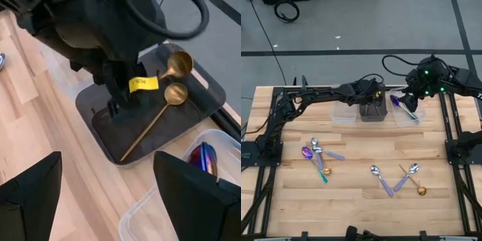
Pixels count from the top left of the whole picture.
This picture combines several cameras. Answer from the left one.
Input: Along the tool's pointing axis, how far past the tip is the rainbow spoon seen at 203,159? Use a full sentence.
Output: The axial distance from the jaws to the rainbow spoon seen at 203,159 is 0.18 meters.
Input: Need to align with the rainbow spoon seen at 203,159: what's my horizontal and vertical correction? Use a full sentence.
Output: In the plane perpendicular to the gripper's axis, the tool must move to align with the rainbow spoon seen at 203,159 by 0.16 meters right and 0.11 meters down.
